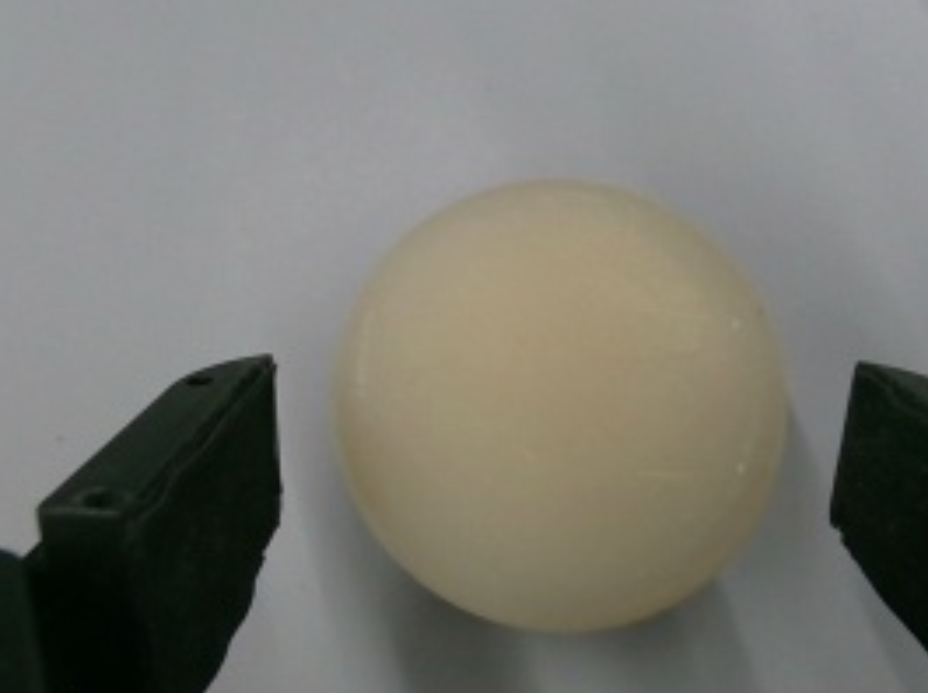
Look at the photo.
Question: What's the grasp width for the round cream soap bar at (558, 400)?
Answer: Approx. 6.3 cm

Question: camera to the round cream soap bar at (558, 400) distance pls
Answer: Approx. 10.4 cm

